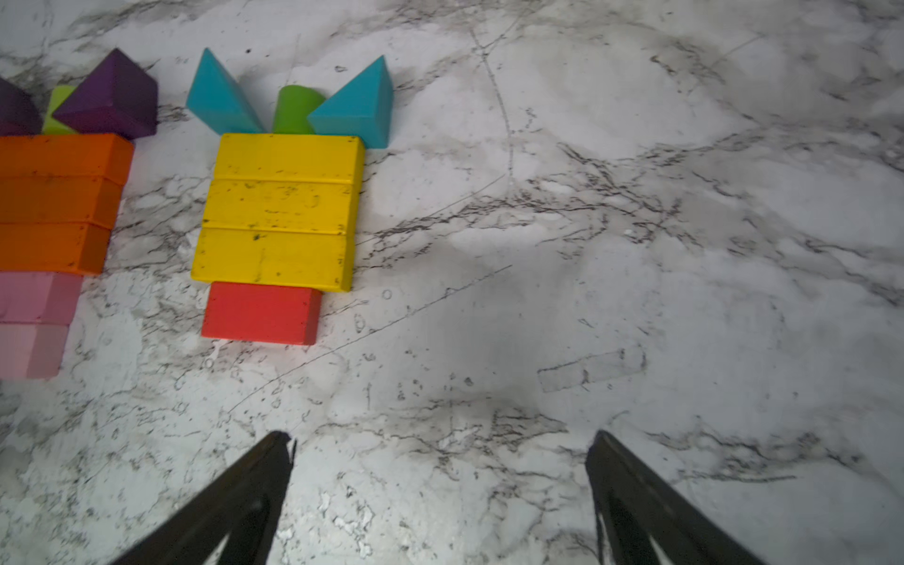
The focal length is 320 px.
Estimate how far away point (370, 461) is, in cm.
17.2
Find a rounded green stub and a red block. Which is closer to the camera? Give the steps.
Rounded green stub: at (299, 100), depth ≈ 20.3 cm
Red block: at (252, 312), depth ≈ 17.8 cm
Comparison: 17.8 < 20.3
Answer: red block
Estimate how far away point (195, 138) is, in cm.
22.3
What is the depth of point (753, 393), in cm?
16.5
